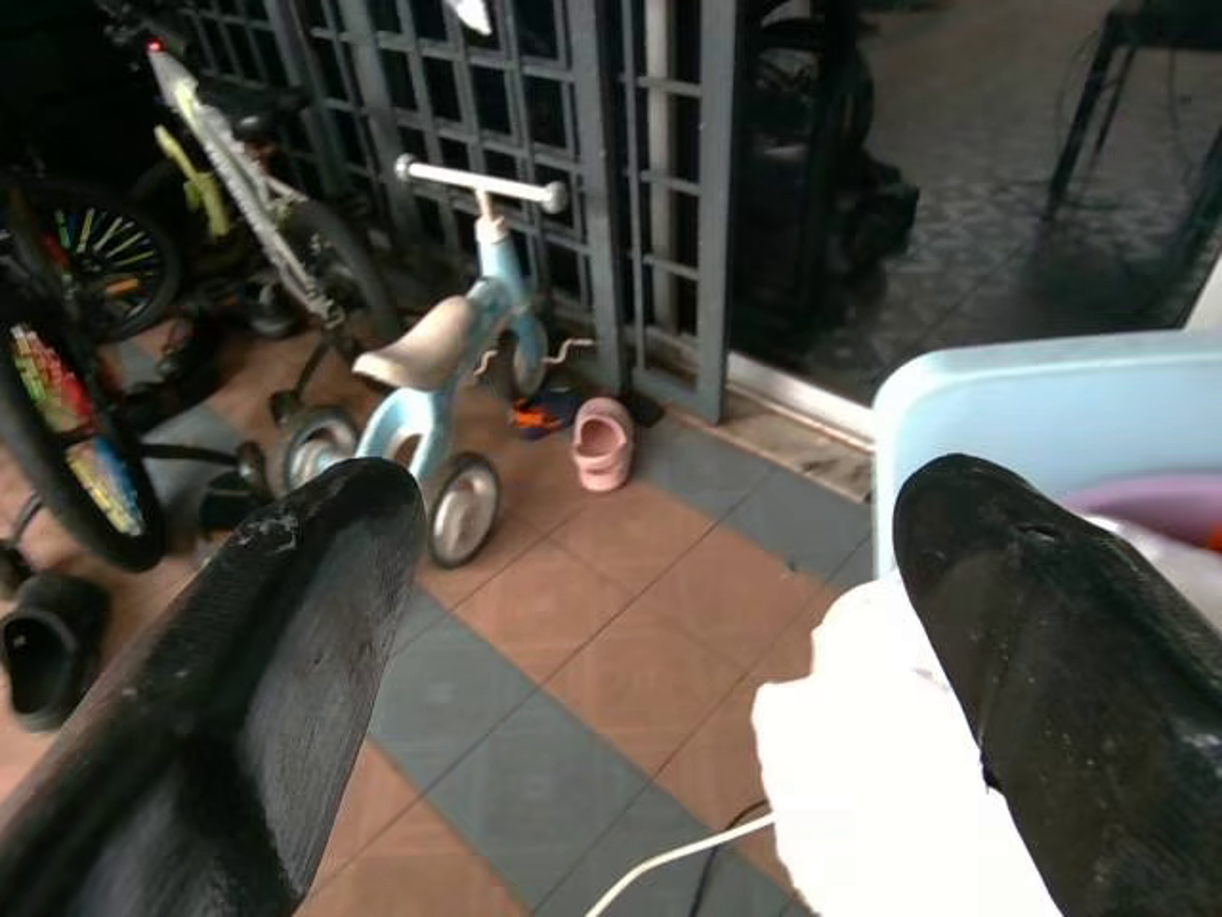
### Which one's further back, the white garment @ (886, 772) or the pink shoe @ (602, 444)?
pink shoe

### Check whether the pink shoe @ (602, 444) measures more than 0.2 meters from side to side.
nope

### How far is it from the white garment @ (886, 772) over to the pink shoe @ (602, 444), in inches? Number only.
36.9

